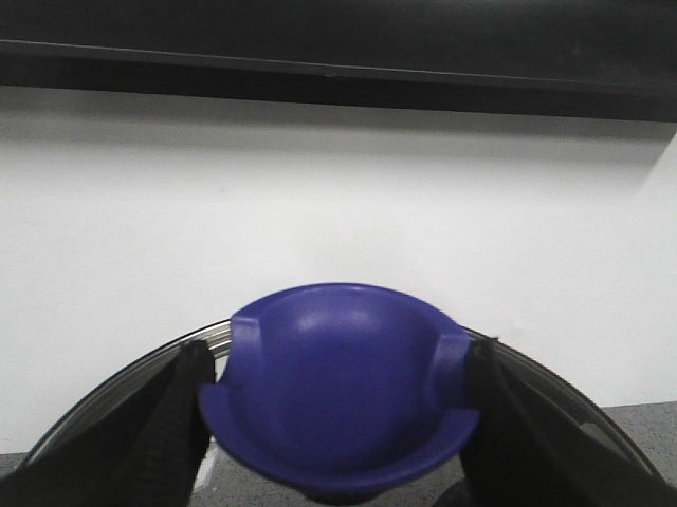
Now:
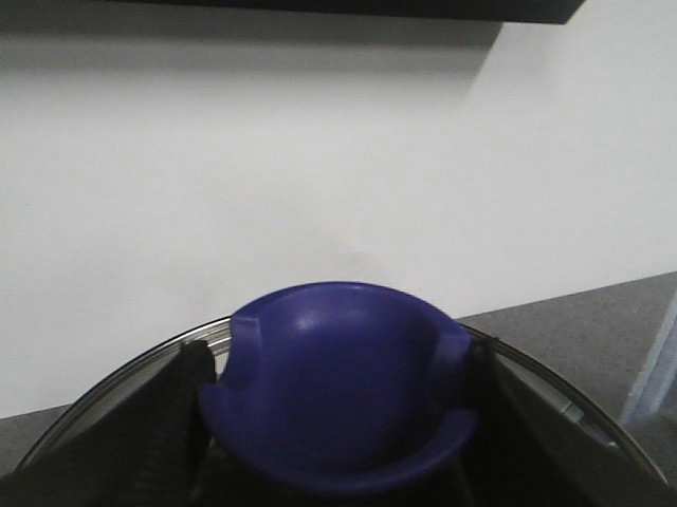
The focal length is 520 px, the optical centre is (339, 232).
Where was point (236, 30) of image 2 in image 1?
[432, 125]
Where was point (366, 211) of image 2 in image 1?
[527, 289]
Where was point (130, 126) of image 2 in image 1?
[334, 202]
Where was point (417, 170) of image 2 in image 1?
[582, 254]
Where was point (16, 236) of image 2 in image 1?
[233, 286]
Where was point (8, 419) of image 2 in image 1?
hidden
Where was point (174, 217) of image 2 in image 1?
[355, 280]
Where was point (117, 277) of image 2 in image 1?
hidden
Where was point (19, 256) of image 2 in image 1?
[232, 303]
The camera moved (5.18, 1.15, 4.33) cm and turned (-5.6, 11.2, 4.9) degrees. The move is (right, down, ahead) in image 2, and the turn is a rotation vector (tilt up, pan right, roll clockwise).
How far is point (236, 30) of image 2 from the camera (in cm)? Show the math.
In image 1: (432, 125)
Lens distortion: small
Without the rotation = (432, 125) rotated by (5.6, -11.2, -4.9) degrees = (319, 69)
Shift in x = 319 - 236 = 83 px
Pixels from centre = 319 - 339 = -20 px
Depth = (focal length * move right - pixels from centre * move ahead) / shift = (520 * 5.18 - (-20) * 4.33) / 83 = (2693.6 - (-86.6)) / 83 = 2780.2 / 83 = 33.5 cm
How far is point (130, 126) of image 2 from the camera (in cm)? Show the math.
In image 1: (334, 202)
Lens distortion: small
Without the rotation = (334, 202) rotated by (5.6, -11.2, -4.9) degrees = (225, 154)
Shift in x = 225 - 130 = 95 px
Pixels from centre = 225 - 339 = -114 px
Depth = (focal length * move right - pixels from centre * move ahead) / shift = (520 * 5.18 - (-114) * 4.33) / 95 = (2693.6 - (-493.62)) / 95 = 3187.22 / 95 = 33.5 cm
